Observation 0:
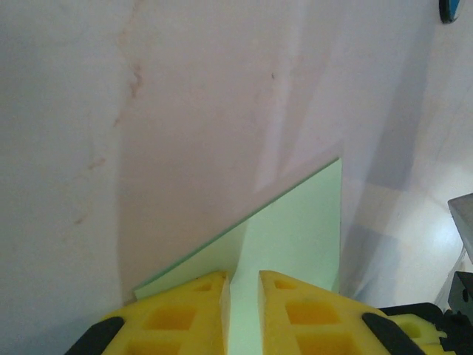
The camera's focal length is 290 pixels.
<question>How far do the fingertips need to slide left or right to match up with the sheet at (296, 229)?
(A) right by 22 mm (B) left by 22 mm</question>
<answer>A</answer>
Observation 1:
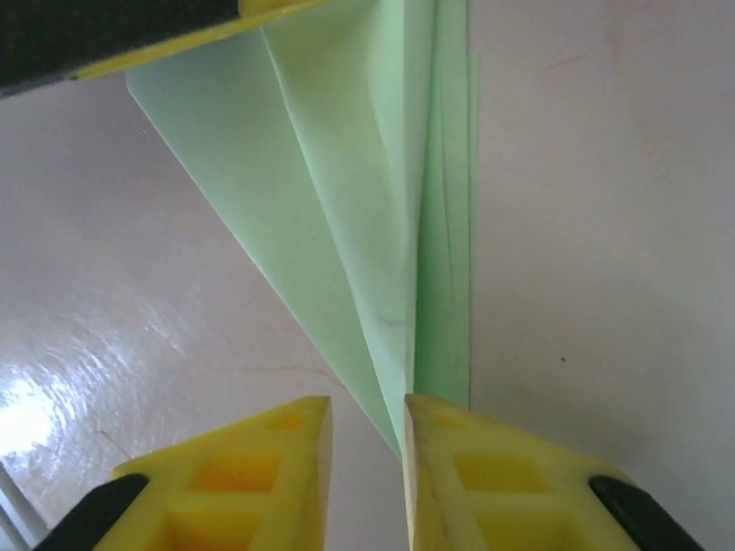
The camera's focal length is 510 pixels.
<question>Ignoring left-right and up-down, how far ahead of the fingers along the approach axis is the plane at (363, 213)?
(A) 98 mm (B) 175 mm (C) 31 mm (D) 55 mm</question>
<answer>C</answer>
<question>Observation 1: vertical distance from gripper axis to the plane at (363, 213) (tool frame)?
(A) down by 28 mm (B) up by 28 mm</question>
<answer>B</answer>
